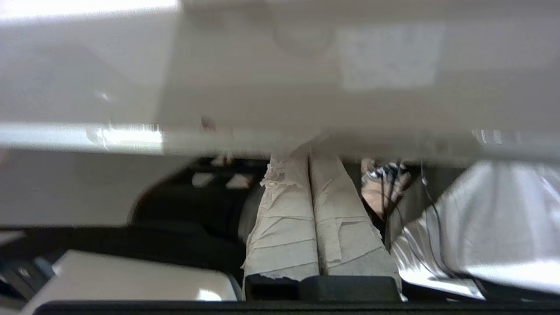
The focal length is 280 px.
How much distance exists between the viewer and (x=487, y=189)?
699 millimetres

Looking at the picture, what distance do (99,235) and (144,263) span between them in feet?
0.27

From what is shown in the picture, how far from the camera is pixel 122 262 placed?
0.942ft

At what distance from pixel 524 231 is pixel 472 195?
0.658 ft

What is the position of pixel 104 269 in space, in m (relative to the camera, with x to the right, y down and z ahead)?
(-0.180, 0.110, 0.282)

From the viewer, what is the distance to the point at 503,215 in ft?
2.05

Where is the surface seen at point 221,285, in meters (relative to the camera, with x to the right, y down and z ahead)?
(-0.055, 0.114, 0.256)

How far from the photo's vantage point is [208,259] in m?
0.28

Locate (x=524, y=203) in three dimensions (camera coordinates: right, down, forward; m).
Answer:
(0.503, 0.089, 0.576)

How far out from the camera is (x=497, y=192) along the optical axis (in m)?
0.66

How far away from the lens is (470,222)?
0.74 m

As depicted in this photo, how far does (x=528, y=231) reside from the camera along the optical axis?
559mm

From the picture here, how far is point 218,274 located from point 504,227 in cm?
65.9

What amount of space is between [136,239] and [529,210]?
2.327 ft

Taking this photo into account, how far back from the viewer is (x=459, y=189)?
2.674 ft

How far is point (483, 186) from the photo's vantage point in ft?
2.34
